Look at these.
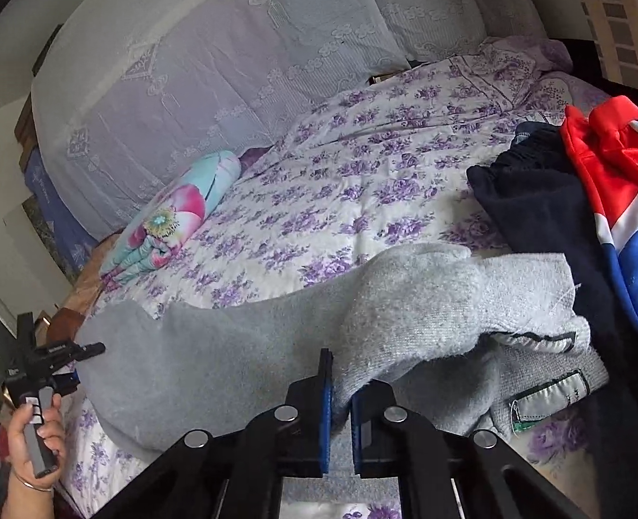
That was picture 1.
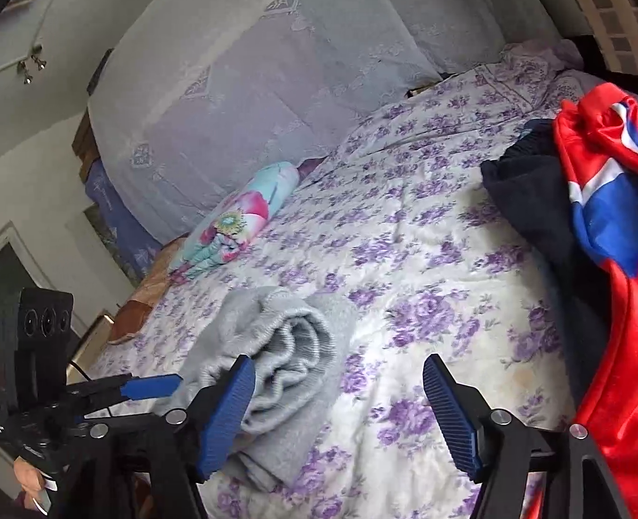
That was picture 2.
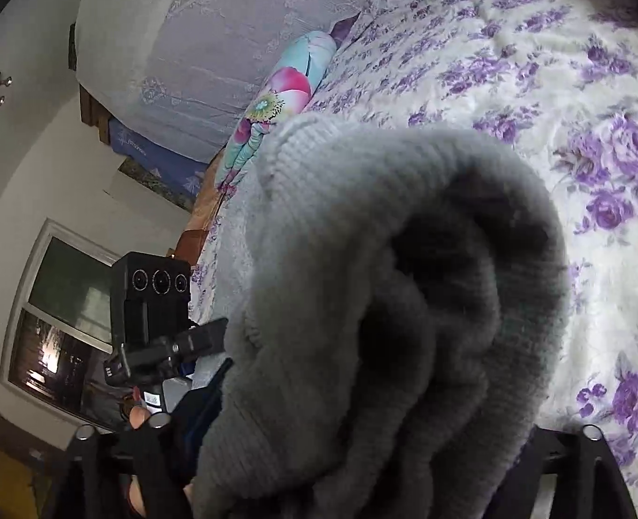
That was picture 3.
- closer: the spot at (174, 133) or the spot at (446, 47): The spot at (446, 47).
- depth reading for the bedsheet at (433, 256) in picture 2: 30.7 cm.
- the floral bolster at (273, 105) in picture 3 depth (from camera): 56.0 cm.
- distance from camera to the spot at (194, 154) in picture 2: 108.5 cm.
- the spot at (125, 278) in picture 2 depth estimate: 177.0 cm.
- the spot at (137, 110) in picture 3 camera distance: 101.6 cm.
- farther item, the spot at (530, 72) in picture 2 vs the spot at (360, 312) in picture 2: The spot at (530, 72) in picture 2.
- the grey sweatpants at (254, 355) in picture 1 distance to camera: 23.4 cm.
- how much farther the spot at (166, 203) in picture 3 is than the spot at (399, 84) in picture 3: 154.6 cm.
